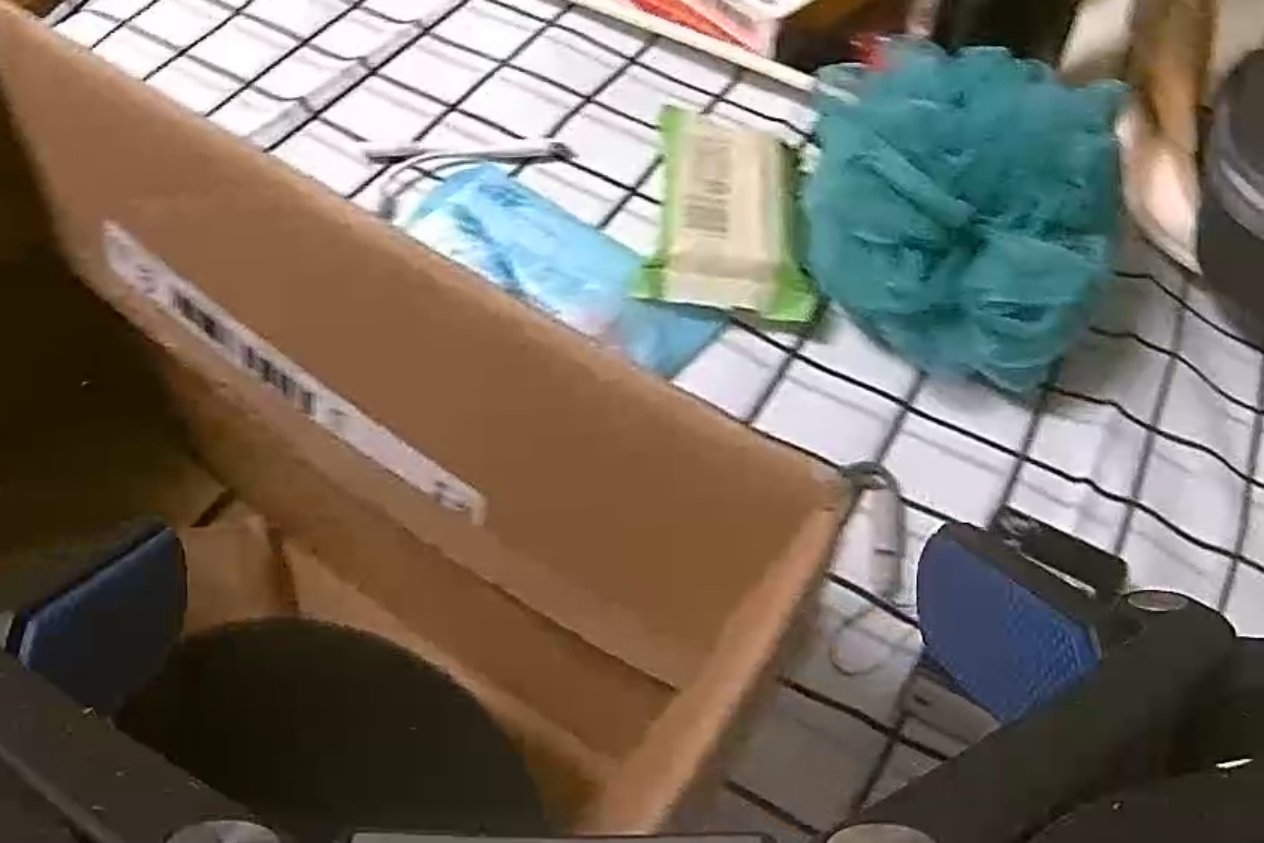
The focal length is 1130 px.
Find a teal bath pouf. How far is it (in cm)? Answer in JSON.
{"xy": [963, 217], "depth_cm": 36.7}
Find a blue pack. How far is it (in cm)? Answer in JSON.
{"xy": [529, 240], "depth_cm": 42.6}
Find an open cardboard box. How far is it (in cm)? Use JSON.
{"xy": [424, 360], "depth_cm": 21.8}
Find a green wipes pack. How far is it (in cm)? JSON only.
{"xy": [731, 217], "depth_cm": 42.1}
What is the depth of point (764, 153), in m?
0.456
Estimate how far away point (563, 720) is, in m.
0.282
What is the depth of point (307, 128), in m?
0.489
